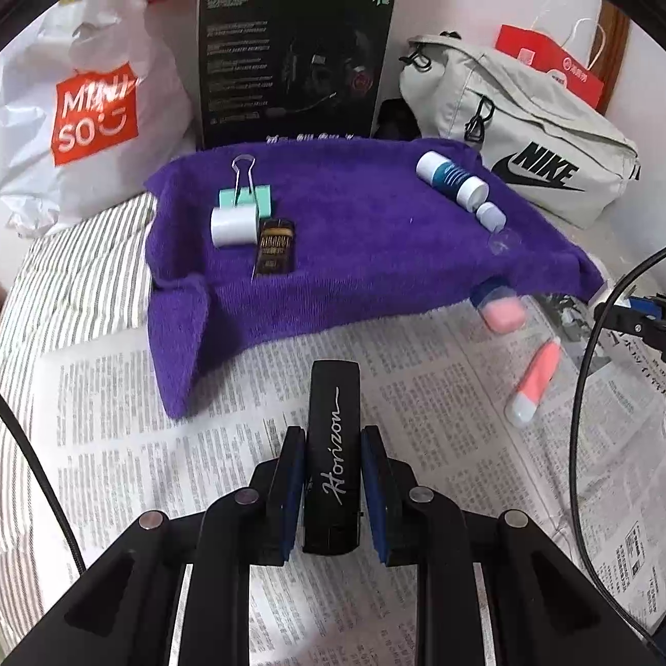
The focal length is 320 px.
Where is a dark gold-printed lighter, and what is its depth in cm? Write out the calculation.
Pixel: (276, 246)
Edge pixels: (256, 247), (294, 249)
Apparent size = √((294 − 256)² + (249 − 247)²) = 38 px
Actual size ≈ 2.5 cm
Depth = focal length × actual size / apparent size = 320 × 2.5 / 38 = 21.1 cm
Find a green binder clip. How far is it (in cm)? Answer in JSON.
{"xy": [247, 198], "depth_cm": 22.0}
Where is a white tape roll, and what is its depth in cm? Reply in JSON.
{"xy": [233, 227], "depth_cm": 19.0}
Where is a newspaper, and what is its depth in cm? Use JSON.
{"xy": [183, 461], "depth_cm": 13.2}
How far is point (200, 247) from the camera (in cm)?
20.3
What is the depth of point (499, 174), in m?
0.309
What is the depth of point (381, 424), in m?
0.153
